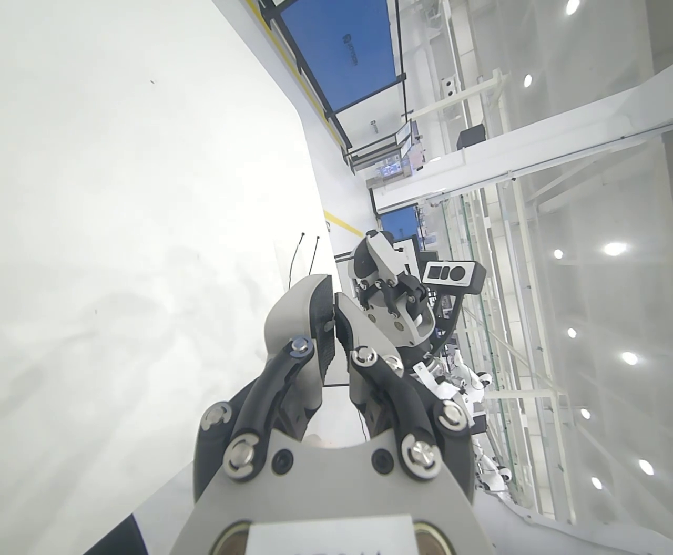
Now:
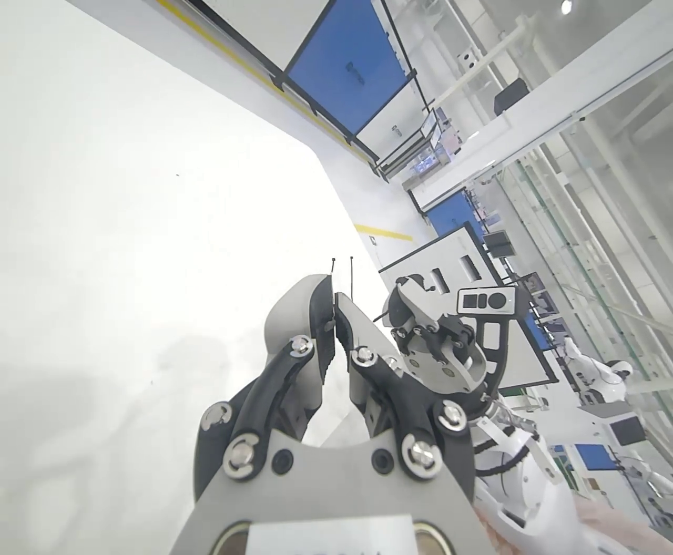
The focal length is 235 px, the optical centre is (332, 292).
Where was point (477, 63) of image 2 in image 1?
[455, 94]
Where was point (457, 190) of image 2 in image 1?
[410, 204]
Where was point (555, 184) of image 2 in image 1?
[481, 225]
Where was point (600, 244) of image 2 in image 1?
[498, 282]
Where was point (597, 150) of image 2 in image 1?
[519, 207]
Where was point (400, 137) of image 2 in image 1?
[376, 134]
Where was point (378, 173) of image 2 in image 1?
[347, 161]
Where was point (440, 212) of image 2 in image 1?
[392, 219]
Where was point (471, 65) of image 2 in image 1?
[450, 93]
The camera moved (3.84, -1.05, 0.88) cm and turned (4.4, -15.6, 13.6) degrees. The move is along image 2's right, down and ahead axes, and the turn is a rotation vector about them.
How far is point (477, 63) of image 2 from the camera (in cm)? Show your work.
Match in image 1: (455, 94)
Lens distortion: small
Corrected for the turn = (455, 94) rotated by (-4.4, 15.6, -13.6) degrees = (480, 61)
Disparity in x = 480 - 477 = 3 px, too small to triangulate
Depth by eye ≈ 375.7 cm
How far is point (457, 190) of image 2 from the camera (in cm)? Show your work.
Match in image 1: (410, 204)
Lens distortion: small
Corrected for the turn = (410, 204) rotated by (-4.4, 15.6, -13.6) degrees = (461, 189)
Disparity in x = 461 - 457 = 4 px, too small to triangulate
Depth by eye ≈ 406.4 cm
